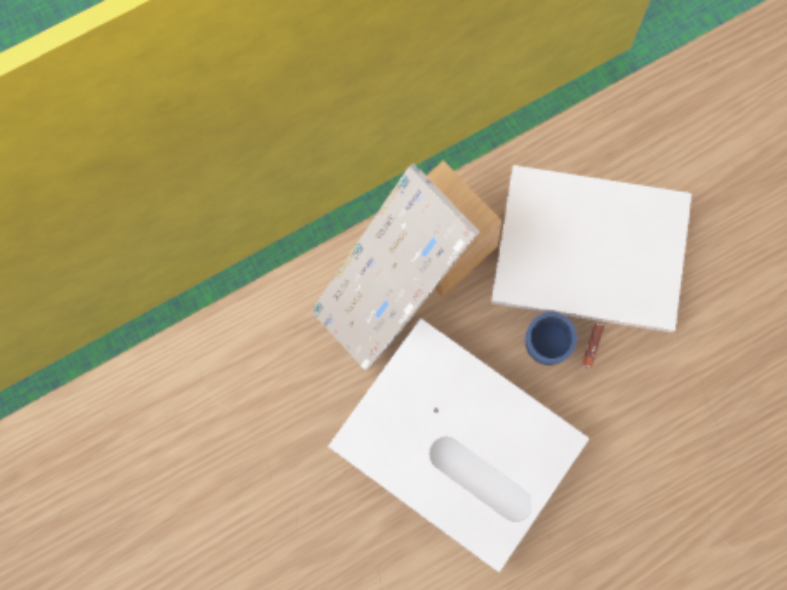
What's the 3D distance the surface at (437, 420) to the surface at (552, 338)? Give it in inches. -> 6 inches
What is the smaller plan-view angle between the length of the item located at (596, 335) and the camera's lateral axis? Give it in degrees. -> 71°
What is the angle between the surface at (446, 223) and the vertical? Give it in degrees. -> 39°
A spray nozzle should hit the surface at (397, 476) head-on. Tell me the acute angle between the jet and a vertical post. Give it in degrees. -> 0°
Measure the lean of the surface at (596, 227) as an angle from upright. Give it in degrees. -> 90°
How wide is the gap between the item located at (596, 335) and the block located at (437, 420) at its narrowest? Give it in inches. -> 2 inches
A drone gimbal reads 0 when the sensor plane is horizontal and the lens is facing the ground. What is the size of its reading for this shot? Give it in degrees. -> 9°
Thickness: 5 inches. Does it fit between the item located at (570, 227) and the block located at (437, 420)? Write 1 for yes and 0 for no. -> 0
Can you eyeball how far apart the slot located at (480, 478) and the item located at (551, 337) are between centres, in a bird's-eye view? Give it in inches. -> 6 inches
